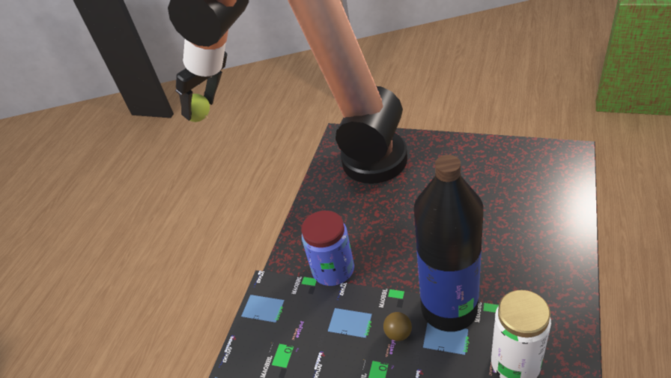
When the ball @ (397, 326) and the jar @ (520, 334) are compared by distance to the camera, the closer is the jar.
Going straight from the bottle @ (448, 247) to the ball @ (397, 326) covers 183 millimetres.
With the bottle @ (448, 247) set to zero depth, the spot at (351, 108) sits at 301 millimetres.
The camera sees the spot at (343, 278) at a depth of 939 millimetres.
The distance separating the spot at (351, 108) and the spot at (309, 262) is roughly 288 millimetres.
In camera coordinates, the spot at (327, 327) has a depth of 897 millimetres.
The distance of the jar @ (520, 334) from the spot at (149, 210) is about 2032 millimetres.
